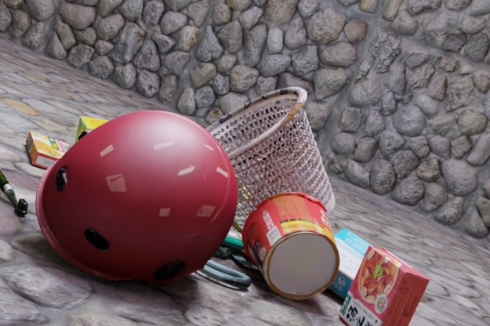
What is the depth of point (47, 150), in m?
1.232
